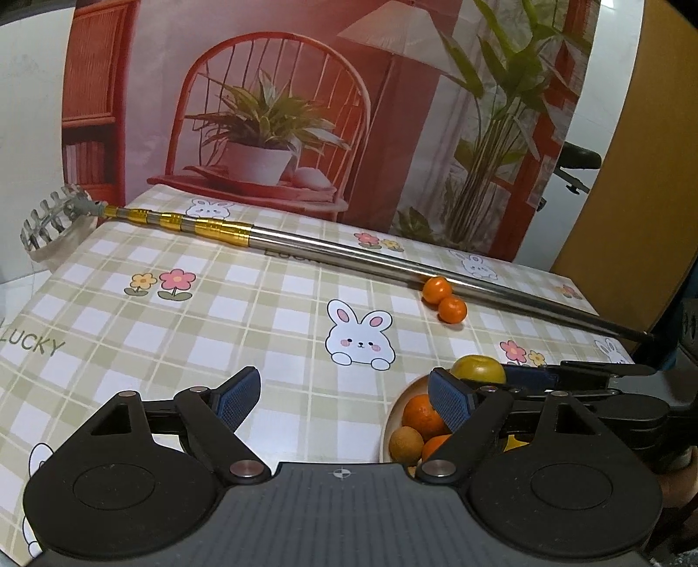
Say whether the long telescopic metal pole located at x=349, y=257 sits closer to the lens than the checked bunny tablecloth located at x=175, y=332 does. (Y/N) N
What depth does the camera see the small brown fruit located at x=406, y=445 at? approx. 20.7 centimetres
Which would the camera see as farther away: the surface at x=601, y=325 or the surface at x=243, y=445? the surface at x=601, y=325
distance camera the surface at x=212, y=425 approx. 7.6 centimetres
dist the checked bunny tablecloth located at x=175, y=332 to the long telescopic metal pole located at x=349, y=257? approx. 23.2 centimetres
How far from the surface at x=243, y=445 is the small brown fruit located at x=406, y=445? approx. 17.0 centimetres
